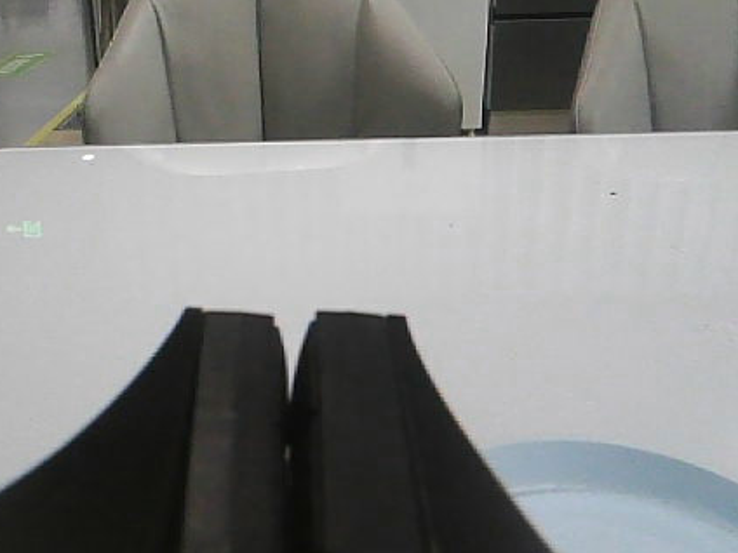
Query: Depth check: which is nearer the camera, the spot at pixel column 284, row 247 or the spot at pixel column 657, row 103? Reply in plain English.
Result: Between the spot at pixel column 284, row 247 and the spot at pixel column 657, row 103, the lens is nearest to the spot at pixel column 284, row 247.
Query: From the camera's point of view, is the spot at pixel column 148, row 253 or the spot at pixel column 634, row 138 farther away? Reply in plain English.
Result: When the spot at pixel column 634, row 138 and the spot at pixel column 148, row 253 are compared by camera distance, the farther is the spot at pixel column 634, row 138.
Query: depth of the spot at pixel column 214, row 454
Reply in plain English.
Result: The spot at pixel column 214, row 454 appears at a camera distance of 86 mm.
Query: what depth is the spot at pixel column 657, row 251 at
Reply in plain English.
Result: Looking through the camera, the spot at pixel column 657, row 251 is about 653 mm away.
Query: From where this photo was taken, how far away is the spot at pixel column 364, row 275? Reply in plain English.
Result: Along the camera's viewing axis, the spot at pixel column 364, row 275 is 605 mm out.
